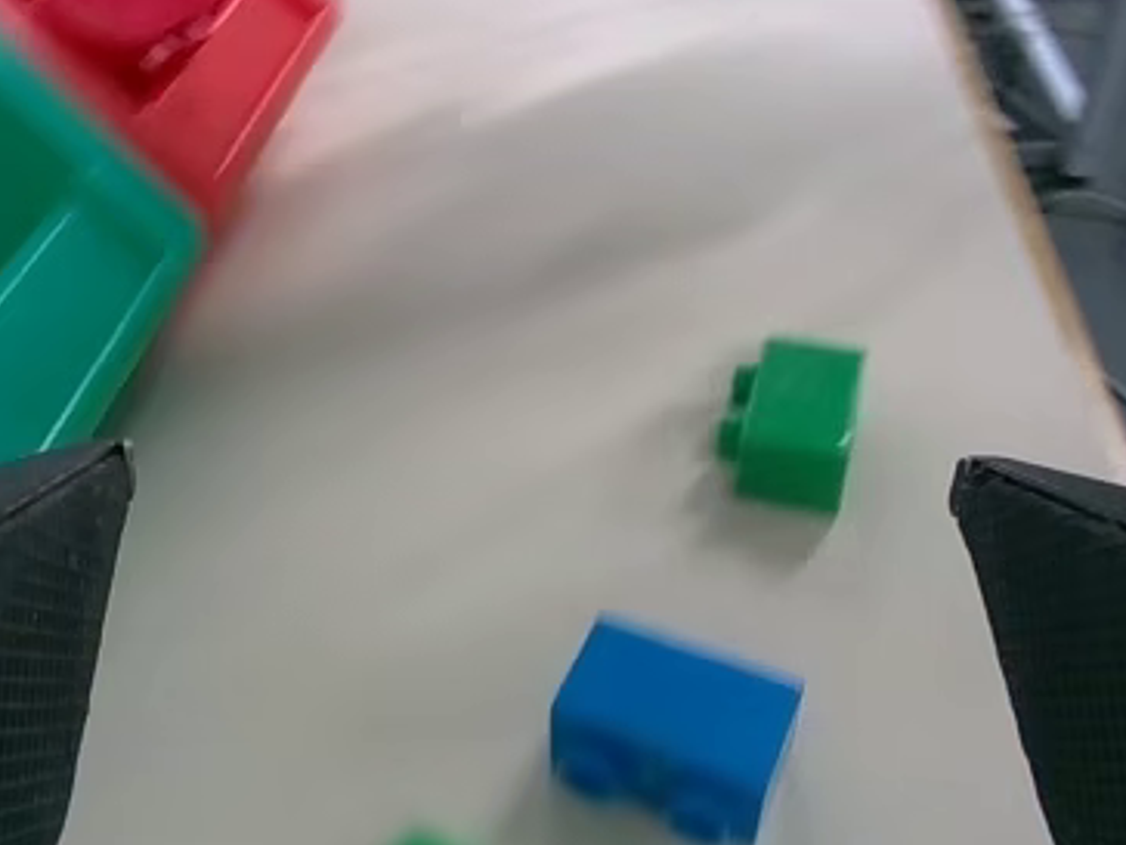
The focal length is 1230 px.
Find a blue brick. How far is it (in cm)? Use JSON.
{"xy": [669, 728], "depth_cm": 17.5}
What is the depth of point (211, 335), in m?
0.28
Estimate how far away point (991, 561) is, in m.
0.10
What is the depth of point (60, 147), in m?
0.24
